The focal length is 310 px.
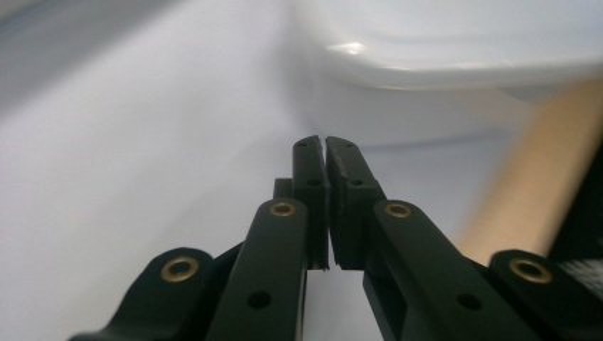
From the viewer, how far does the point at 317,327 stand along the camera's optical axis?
120mm

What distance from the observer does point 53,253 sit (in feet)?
0.394

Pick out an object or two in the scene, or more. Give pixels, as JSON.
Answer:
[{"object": "container", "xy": [455, 43]}]

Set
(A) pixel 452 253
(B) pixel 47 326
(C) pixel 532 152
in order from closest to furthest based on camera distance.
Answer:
1. (A) pixel 452 253
2. (B) pixel 47 326
3. (C) pixel 532 152

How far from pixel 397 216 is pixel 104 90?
150 millimetres

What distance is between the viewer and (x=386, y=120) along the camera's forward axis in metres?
0.161

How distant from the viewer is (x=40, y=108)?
143mm

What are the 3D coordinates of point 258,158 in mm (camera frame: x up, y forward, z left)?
(6, 145, 20)

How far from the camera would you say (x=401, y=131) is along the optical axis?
0.160m

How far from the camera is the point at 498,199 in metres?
0.161

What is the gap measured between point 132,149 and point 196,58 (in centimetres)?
5.9

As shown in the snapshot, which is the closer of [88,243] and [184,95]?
[88,243]

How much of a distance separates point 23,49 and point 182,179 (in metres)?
0.109

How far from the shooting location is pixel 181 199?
0.438 feet

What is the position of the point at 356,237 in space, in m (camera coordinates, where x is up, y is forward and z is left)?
(-0.019, 0.086, -0.015)

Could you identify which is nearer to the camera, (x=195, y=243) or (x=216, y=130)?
(x=195, y=243)

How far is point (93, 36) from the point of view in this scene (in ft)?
0.528

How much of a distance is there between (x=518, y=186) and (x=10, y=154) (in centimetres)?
25.1
